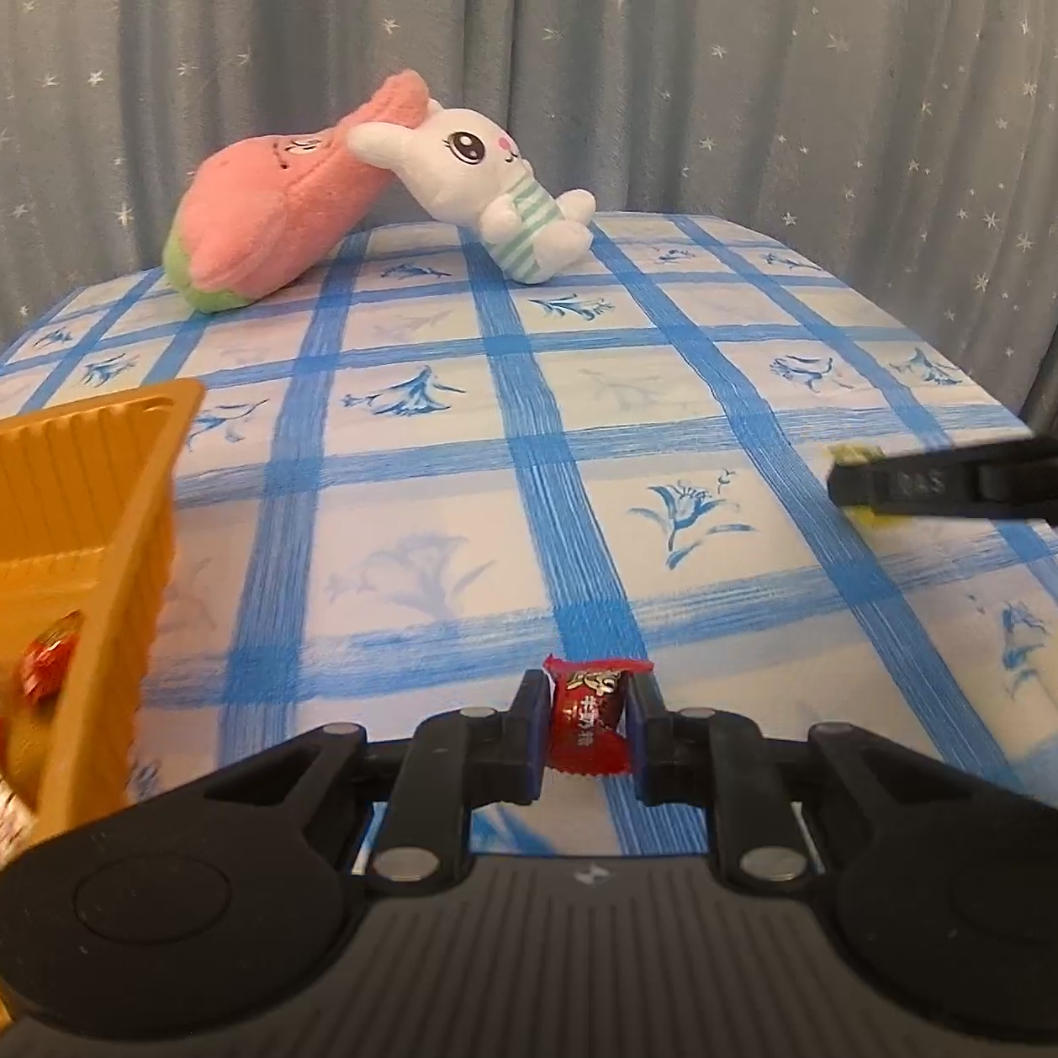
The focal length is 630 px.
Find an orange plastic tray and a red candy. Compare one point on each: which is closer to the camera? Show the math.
Orange plastic tray: pixel (53, 506), depth ≈ 20.9 cm
Red candy: pixel (590, 689), depth ≈ 14.3 cm
Depths: 14.3 < 20.9
Closer: red candy
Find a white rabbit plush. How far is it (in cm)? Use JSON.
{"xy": [460, 165], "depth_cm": 36.8}
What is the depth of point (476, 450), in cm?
29.4
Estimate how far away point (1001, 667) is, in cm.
21.5
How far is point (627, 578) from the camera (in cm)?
24.2
